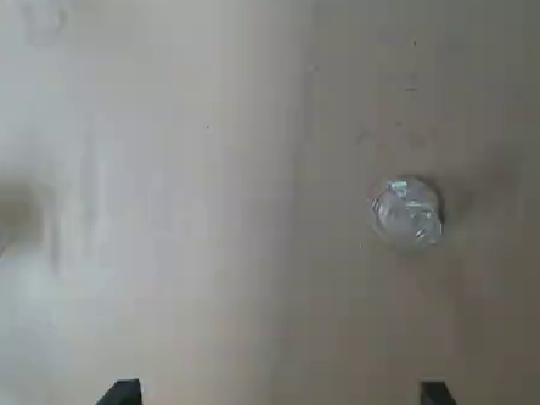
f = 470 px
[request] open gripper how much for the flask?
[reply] about 84 millimetres
